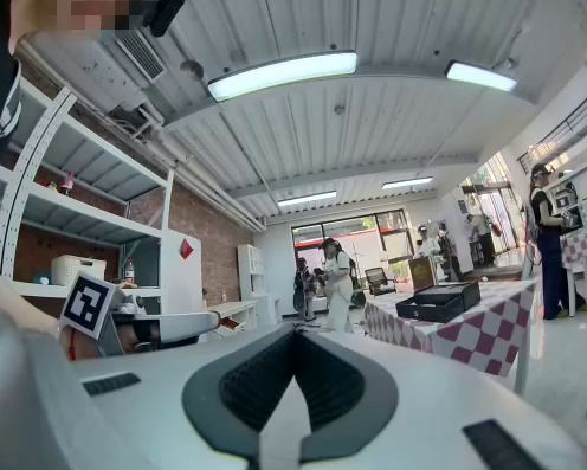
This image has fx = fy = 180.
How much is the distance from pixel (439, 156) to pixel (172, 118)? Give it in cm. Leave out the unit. 479.1
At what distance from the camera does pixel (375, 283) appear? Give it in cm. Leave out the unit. 405.8
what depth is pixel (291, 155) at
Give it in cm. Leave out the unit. 280.9
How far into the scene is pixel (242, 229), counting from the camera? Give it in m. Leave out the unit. 4.588
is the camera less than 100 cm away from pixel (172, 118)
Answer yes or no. no
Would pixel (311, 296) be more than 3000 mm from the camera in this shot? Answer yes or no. yes
